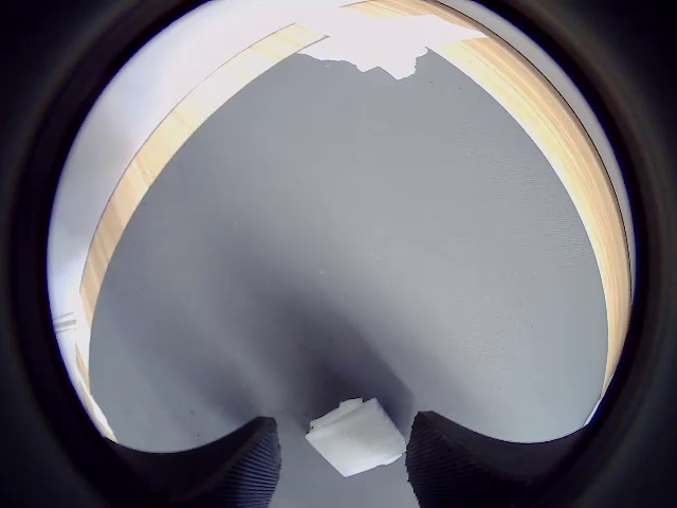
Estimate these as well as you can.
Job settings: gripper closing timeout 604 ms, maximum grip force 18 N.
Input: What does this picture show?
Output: A wide-angle wrist-camera view of a small white object between two dark gripper fingers, over a grey surface with a light wood-coloured edge.
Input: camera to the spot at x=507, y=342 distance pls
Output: 8.4 cm.
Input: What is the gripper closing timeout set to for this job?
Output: 604 ms
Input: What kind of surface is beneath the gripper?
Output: A plain grey surface
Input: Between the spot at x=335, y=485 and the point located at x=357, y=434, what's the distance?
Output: 4.1 cm.
